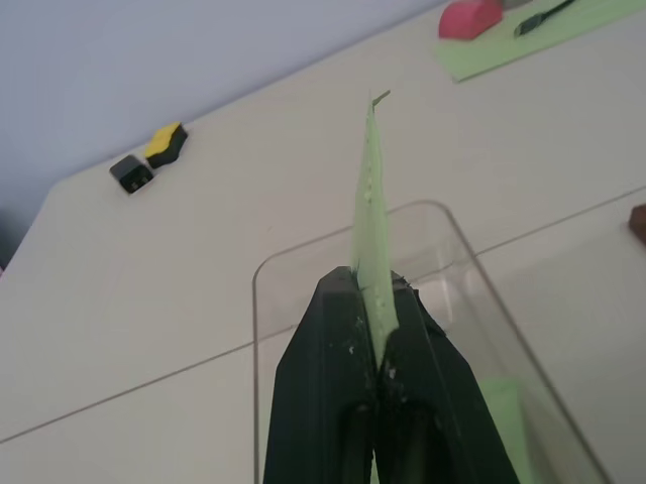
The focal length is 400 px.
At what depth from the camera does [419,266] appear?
0.843ft

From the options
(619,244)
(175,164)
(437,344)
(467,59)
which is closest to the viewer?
(437,344)

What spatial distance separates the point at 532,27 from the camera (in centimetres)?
41.8

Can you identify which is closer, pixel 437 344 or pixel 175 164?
pixel 437 344

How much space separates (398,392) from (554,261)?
214 mm

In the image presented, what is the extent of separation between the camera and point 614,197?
24.8cm

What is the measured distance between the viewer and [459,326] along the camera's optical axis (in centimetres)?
22.1

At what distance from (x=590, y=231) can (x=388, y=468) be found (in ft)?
0.775

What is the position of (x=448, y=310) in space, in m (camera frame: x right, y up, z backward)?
(0.073, -0.038, -0.230)

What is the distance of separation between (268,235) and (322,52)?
331 millimetres

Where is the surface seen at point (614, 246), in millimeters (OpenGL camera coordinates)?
(168, -1, -226)

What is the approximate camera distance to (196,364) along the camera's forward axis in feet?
0.919

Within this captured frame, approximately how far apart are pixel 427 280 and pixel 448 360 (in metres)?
0.190

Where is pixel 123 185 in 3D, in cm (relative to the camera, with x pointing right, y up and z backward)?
(-24.6, 7.3, -48.8)

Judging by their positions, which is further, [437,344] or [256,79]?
[256,79]

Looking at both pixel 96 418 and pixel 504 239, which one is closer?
pixel 504 239

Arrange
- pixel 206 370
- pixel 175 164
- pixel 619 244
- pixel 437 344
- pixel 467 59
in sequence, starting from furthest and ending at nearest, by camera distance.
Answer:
pixel 175 164 > pixel 467 59 > pixel 206 370 > pixel 619 244 > pixel 437 344

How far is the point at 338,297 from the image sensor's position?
0.072 meters

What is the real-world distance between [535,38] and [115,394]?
50.8 cm

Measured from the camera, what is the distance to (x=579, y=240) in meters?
0.236

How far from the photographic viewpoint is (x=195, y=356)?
0.285m

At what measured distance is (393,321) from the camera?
66 millimetres

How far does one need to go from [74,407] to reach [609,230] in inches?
15.25
